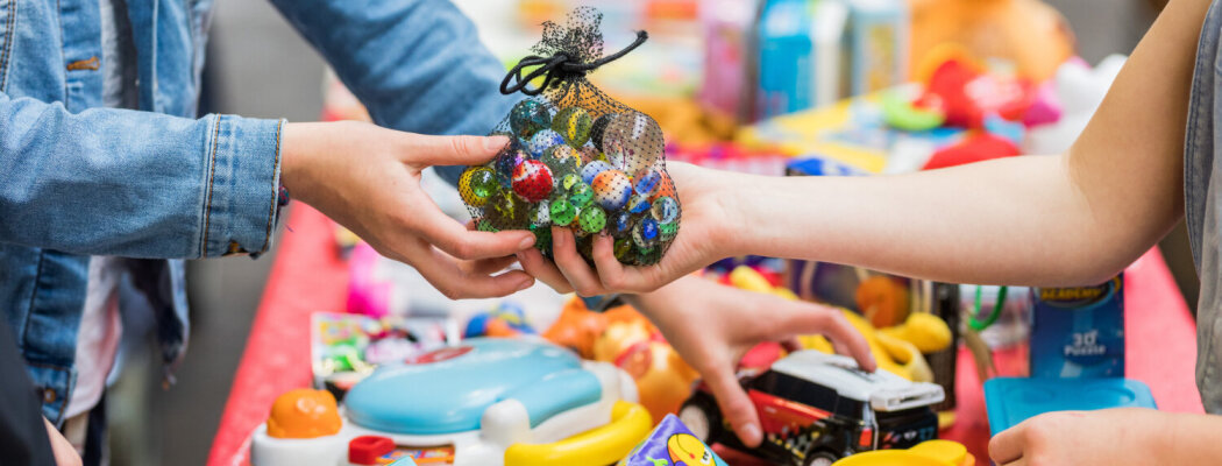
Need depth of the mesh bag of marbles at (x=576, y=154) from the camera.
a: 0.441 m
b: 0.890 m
b

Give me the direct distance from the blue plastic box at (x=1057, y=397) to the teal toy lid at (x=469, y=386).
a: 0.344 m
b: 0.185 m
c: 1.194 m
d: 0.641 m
a

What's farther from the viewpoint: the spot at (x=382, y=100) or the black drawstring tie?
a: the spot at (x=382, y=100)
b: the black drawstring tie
a

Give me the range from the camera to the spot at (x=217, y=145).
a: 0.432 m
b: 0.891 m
b

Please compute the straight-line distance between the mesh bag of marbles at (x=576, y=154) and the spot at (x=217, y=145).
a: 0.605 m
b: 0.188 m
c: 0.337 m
b

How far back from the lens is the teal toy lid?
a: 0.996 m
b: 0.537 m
a

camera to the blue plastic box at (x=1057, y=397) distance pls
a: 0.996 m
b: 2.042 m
a

